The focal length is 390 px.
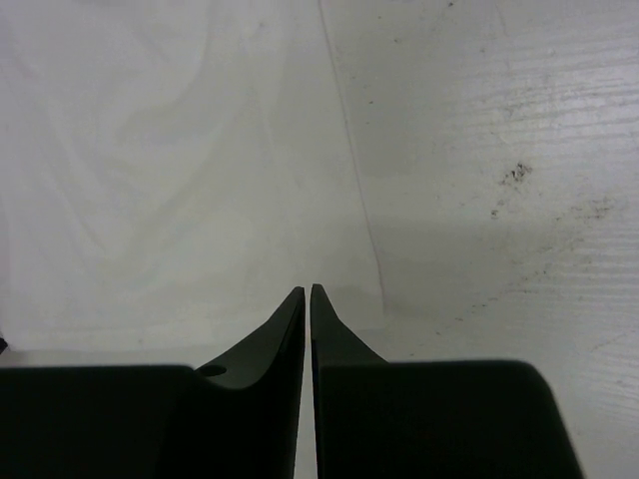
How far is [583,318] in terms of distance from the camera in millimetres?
155

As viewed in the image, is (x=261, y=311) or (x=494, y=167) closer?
(x=494, y=167)

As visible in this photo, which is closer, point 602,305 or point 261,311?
point 602,305

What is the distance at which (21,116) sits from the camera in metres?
0.29

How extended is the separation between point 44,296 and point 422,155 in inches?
12.15

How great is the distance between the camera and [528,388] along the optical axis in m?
0.03

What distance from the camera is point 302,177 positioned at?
200mm

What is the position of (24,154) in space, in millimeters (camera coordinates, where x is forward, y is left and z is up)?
(297, 227, 68)

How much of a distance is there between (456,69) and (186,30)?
0.497ft

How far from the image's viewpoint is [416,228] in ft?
0.59

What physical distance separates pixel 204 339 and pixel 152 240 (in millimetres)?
71

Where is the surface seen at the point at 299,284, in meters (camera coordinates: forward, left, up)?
(0.208, 0.012, -0.022)

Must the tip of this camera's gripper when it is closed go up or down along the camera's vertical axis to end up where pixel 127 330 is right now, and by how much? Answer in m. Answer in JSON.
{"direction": "down", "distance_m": 0.042}

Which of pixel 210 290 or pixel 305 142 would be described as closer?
pixel 305 142

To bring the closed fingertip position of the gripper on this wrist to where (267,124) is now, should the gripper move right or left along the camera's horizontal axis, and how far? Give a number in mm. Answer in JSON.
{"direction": "left", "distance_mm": 23}

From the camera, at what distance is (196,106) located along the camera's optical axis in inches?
8.77

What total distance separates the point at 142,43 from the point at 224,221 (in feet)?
0.39

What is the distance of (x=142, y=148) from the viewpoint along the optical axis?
0.24 metres

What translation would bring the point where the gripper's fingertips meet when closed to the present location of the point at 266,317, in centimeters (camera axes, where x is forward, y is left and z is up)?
(7.1, 2.6, -2.3)

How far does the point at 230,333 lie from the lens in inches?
9.15

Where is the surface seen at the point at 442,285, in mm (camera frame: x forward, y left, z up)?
(177, -55, -19)

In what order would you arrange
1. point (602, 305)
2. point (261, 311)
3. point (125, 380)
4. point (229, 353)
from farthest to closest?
point (261, 311) → point (602, 305) → point (229, 353) → point (125, 380)

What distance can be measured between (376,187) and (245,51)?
0.334 feet

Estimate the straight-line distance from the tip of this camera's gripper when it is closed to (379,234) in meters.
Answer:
0.06

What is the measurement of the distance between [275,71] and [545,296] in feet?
0.54

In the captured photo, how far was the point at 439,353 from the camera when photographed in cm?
18.1

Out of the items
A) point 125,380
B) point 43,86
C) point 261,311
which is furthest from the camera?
point 43,86
